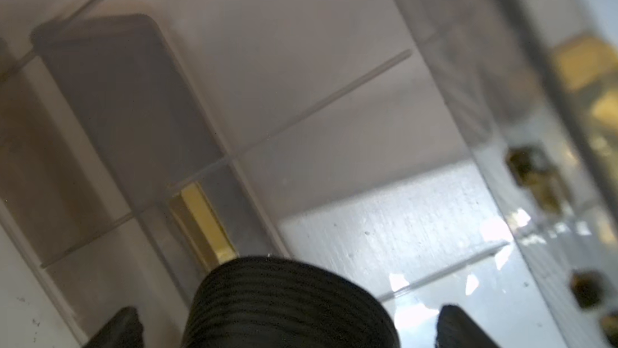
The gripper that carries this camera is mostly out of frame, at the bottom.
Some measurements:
how far left-right is the beige plastic organiser at (324, 78) relative to the hand
Use inches. Looks like 0.7 inches right.
Up or down, and how much, to bring the fingers in line with the beige plastic organiser at (324, 78) in the wrist camera picture, in inches? 0.9 inches up.
The beige plastic organiser at (324, 78): still ahead of the fingertips after they advance 6 inches in the direction they face? No.
